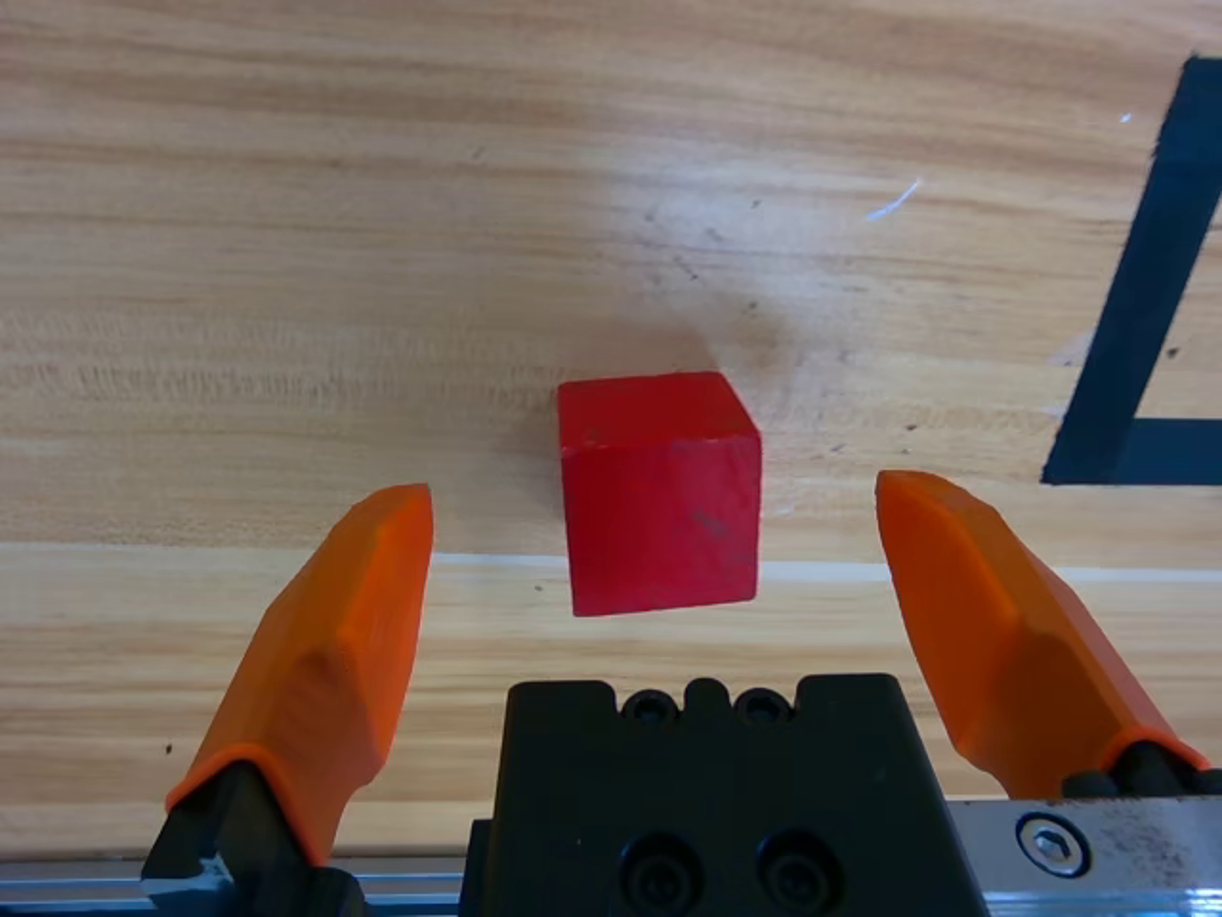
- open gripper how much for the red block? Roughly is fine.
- I'd say 40 mm.
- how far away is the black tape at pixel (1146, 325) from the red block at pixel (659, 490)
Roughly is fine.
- Looks like 137 mm.
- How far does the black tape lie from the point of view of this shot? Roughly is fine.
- I'd estimate 187 mm.
